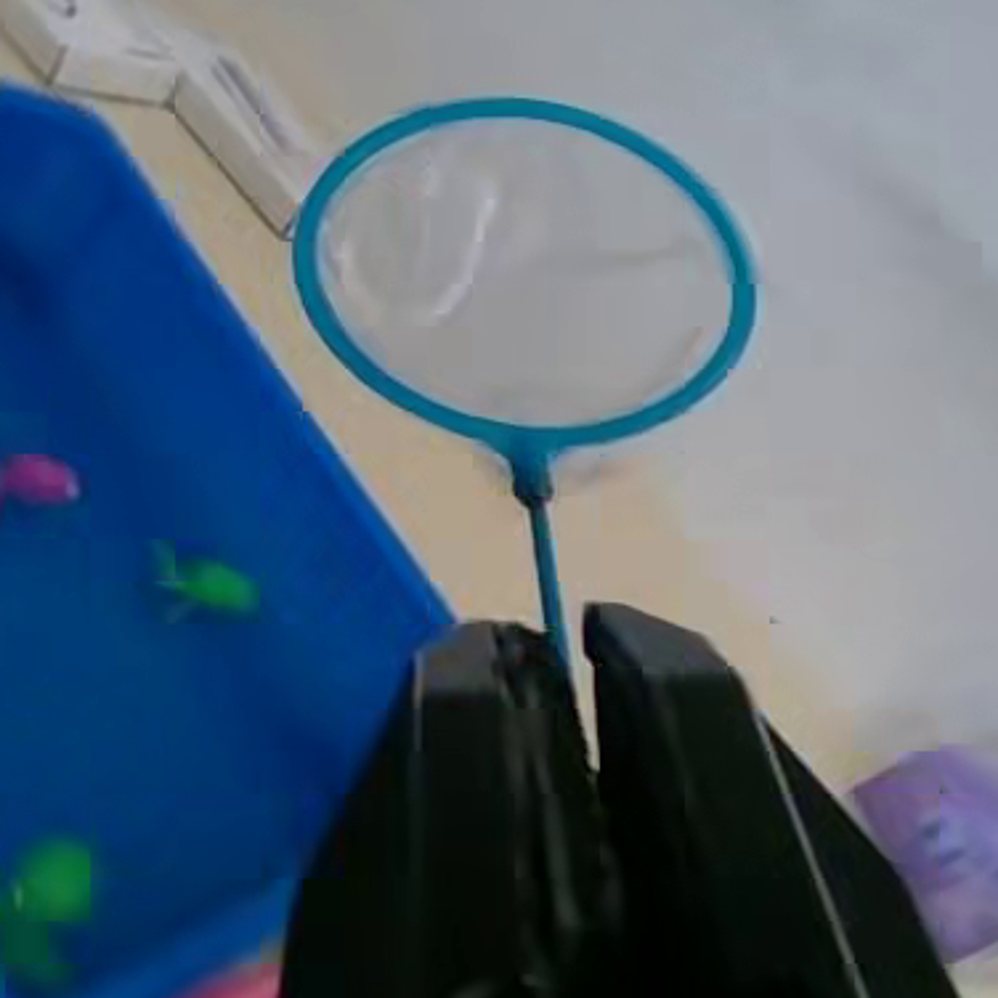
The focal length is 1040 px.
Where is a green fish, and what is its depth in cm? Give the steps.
Position in the image: (208, 582)
Opposite edges: (157, 582), (241, 575)
Apparent size = √((241 − 157)² + (582 − 575)²) = 84 px
True size ≈ 2.8 cm
Depth = focal length × true size / apparent size = 1040 × 2.8 / 84 = 34.7 cm
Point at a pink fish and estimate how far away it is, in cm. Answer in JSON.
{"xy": [25, 476], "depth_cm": 32.2}
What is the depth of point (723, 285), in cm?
17.6
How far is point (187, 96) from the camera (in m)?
0.594
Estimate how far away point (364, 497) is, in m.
0.331
